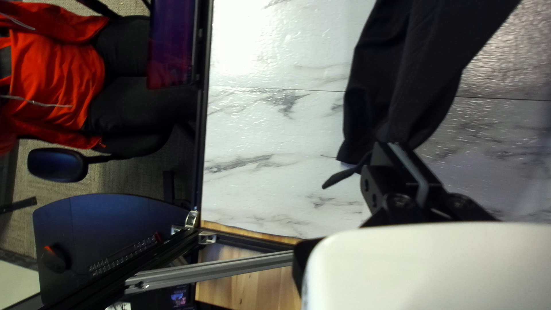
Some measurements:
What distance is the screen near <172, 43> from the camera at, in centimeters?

64.0

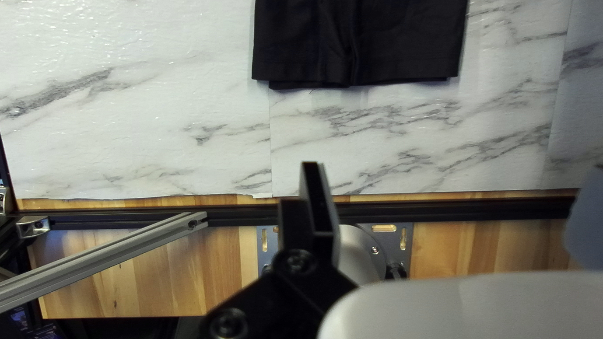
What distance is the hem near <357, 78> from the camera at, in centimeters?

48.4

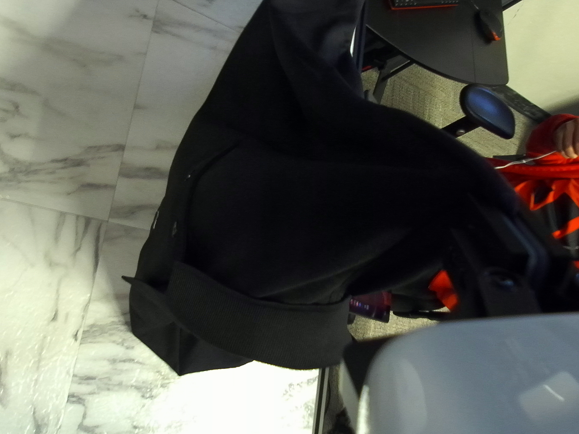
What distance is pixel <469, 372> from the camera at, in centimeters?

6.7

